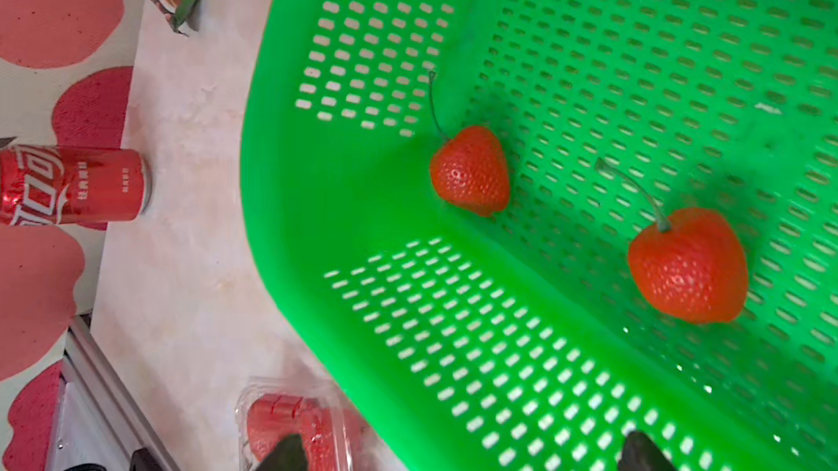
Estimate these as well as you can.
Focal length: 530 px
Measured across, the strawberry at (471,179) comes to 4 cm.
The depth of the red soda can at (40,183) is 45 cm.
